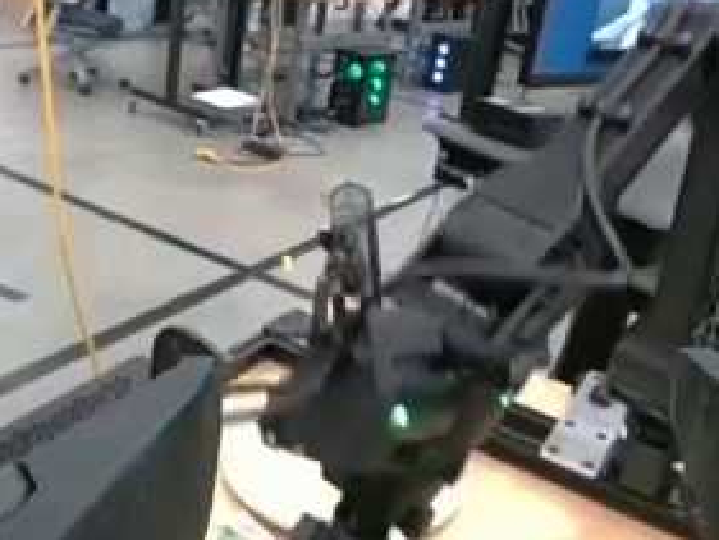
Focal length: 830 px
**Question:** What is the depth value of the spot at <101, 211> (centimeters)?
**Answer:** ~338.0 centimeters

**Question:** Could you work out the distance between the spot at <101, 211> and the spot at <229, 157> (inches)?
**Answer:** ~41.2 inches

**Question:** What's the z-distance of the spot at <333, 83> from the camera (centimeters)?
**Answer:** ~503.7 centimeters

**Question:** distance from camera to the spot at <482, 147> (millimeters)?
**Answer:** ~1267 millimeters

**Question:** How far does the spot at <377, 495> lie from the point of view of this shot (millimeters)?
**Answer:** ~460 millimeters

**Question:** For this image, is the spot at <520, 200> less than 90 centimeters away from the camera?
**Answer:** yes

